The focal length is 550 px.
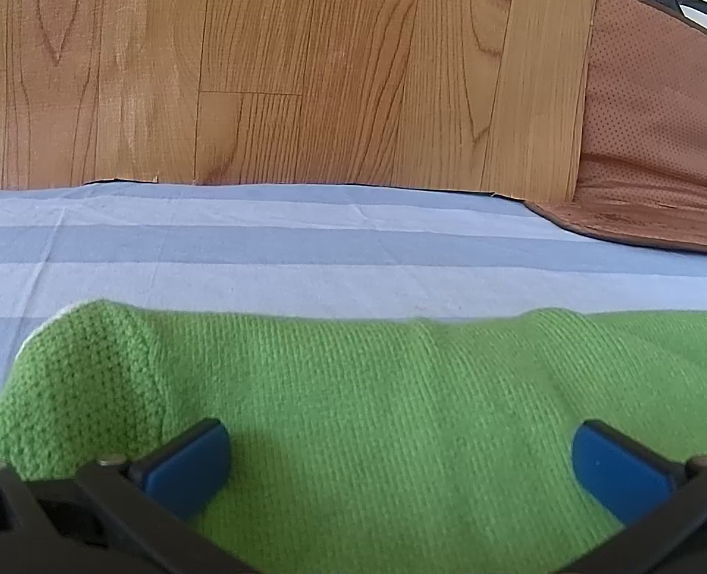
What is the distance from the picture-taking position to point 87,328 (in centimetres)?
14.7

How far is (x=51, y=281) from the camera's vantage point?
0.280 m

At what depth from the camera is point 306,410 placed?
0.515ft

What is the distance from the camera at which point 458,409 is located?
0.526 feet

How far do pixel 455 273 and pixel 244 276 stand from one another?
134 millimetres

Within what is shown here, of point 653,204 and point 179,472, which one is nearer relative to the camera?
point 179,472

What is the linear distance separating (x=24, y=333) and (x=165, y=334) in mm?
127

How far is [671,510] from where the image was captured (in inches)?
2.74

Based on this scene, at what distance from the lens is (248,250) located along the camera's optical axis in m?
0.349

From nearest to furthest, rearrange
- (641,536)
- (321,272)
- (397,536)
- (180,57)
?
(641,536), (397,536), (321,272), (180,57)

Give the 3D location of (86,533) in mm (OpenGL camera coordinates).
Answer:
(-49, -44, -85)

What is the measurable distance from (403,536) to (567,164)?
0.480m

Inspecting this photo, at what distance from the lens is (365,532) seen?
130 mm

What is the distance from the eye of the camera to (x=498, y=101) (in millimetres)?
496

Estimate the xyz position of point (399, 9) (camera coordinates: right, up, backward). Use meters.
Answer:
(0.036, 0.244, -0.441)

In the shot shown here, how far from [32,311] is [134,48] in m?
0.260

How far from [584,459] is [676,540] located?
6.6cm

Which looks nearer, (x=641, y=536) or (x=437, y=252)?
(x=641, y=536)

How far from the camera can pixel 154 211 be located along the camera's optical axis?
1.277 feet

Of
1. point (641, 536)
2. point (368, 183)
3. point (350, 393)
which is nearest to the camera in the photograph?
point (641, 536)

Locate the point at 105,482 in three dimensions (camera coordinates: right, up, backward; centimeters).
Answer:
(-4.4, -3.4, -8.6)

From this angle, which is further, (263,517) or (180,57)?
(180,57)

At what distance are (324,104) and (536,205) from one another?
0.219 m
